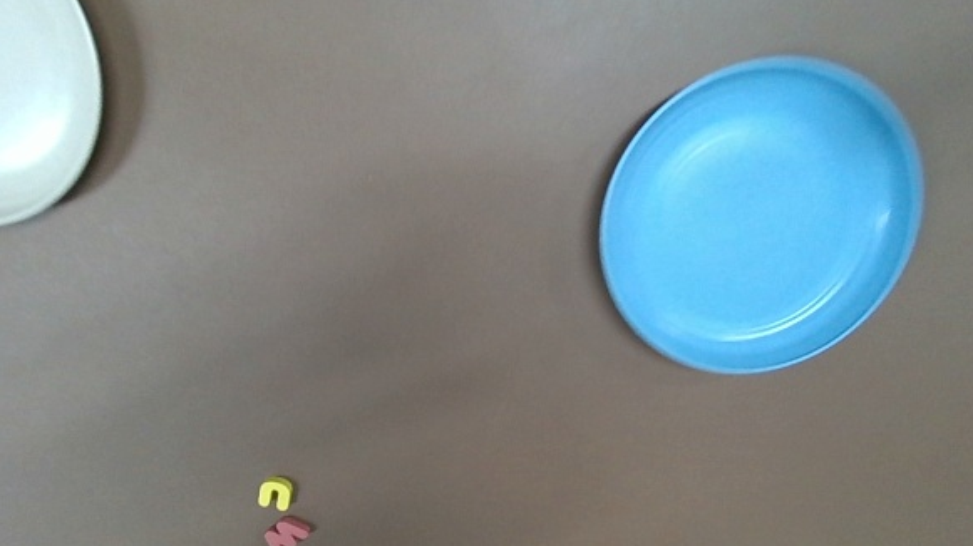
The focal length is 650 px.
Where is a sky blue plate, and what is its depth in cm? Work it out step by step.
Position in the image: (766, 200)
Opposite edges: (640, 335), (882, 94)
Size in pixels = √((882 - 640)² + (335 - 94)²) = 342 px
Real size ≈ 20.4 cm
Distance from the camera = focal length · real size / size in pixels = 650 · 20.4 / 342 = 38.8 cm
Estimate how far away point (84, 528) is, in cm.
52.3
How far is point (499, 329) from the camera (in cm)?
45.8
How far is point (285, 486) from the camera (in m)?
0.498
